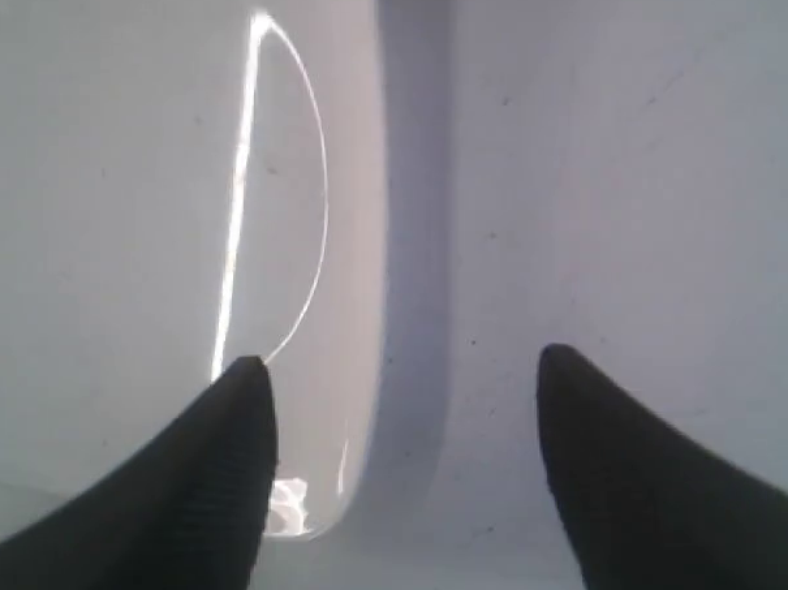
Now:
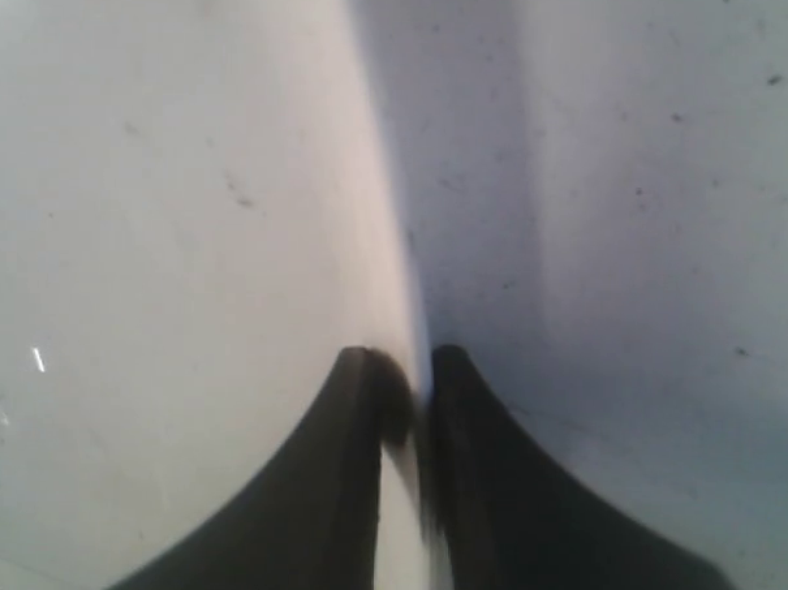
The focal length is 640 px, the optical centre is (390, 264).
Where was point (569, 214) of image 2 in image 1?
[424, 178]
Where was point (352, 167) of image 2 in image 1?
[306, 138]
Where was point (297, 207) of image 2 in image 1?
[267, 160]
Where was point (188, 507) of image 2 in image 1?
[142, 376]
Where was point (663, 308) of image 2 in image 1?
[468, 232]
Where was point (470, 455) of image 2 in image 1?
on the gripper
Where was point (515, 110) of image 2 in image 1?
[401, 118]
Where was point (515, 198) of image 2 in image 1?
[396, 167]
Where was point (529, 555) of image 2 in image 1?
on the gripper
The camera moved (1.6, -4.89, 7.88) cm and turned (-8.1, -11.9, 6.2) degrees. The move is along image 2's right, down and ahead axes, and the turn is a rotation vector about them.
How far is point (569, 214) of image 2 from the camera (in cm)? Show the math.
Match in image 1: (424, 178)
Lens distortion: small
With the camera's turn undone = (424, 178) rotated by (8.1, 11.9, -6.2) degrees = (549, 68)
Parallax in y = 68 - 214 = -146 px
Pixels from centre = 68 - 264 = -196 px
Depth = (focal length * move down - pixels from centre * move ahead) / parallax = (640 * (-4.89) - (-196) * 7.88) / (-146) = (-3129.6 - (-1544.48)) / (-146) = -1585.12 / (-146) = 10.9 cm
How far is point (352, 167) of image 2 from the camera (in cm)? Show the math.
Match in image 1: (306, 138)
Lens distortion: small
With the camera's turn undone = (306, 138) rotated by (8.1, 11.9, -6.2) degrees = (420, 45)
Parallax in y = 45 - 167 = -122 px
Pixels from centre = 45 - 264 = -219 px
Depth = (focal length * move down - pixels from centre * move ahead) / parallax = (640 * (-4.89) - (-219) * 7.88) / (-122) = (-3129.6 - (-1725.72)) / (-122) = -1403.88 / (-122) = 11.5 cm
